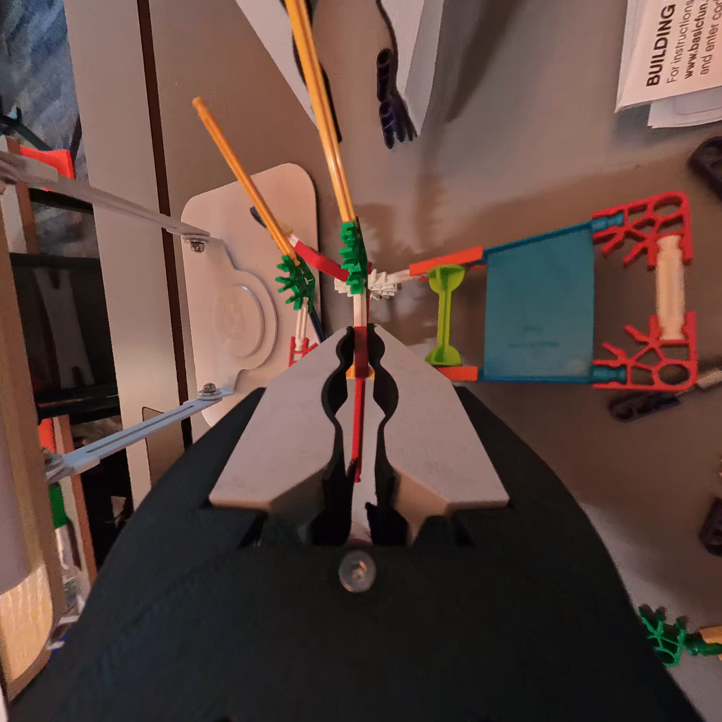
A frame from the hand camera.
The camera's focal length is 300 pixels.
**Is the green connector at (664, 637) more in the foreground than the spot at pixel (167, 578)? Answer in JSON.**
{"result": false}

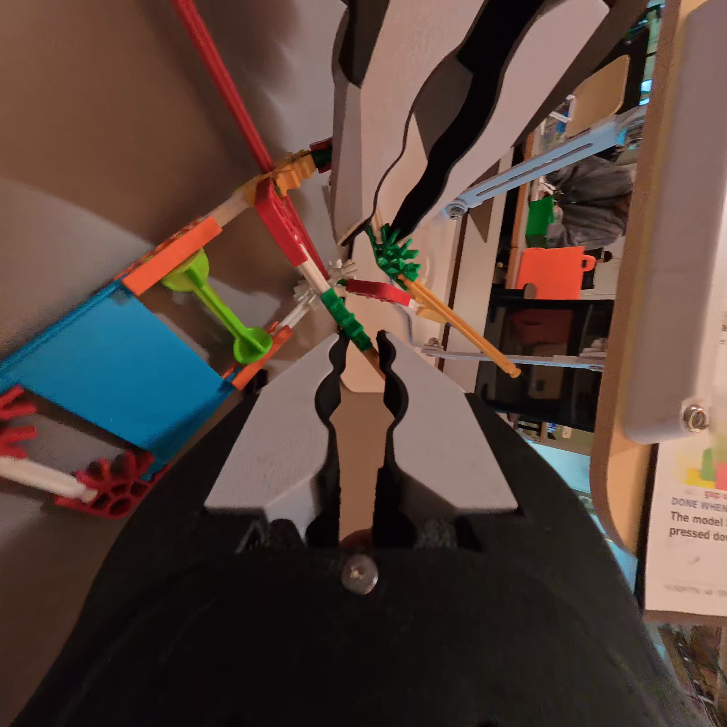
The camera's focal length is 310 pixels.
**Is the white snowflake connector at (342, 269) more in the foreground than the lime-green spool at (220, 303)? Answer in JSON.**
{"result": false}

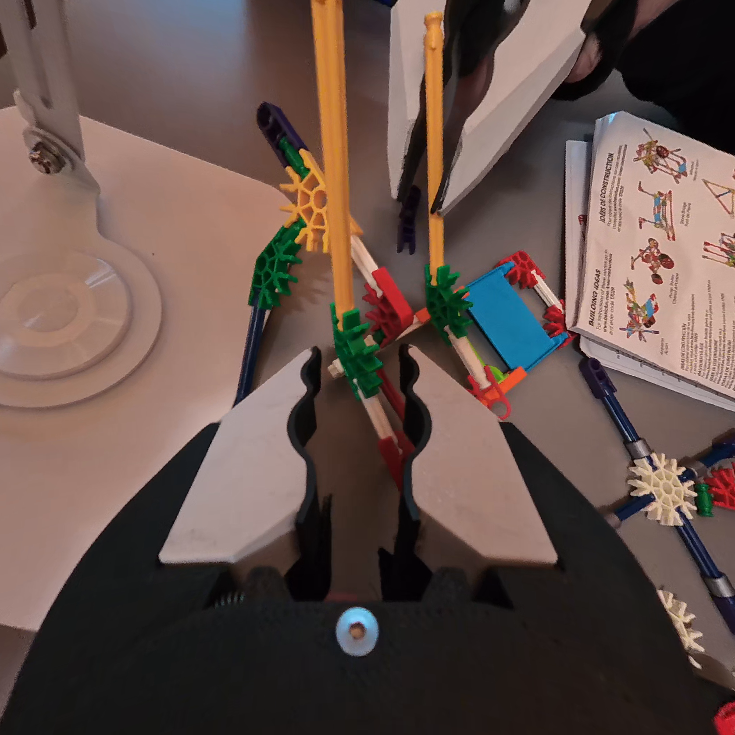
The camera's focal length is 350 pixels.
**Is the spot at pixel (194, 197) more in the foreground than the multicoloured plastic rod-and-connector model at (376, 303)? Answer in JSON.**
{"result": false}

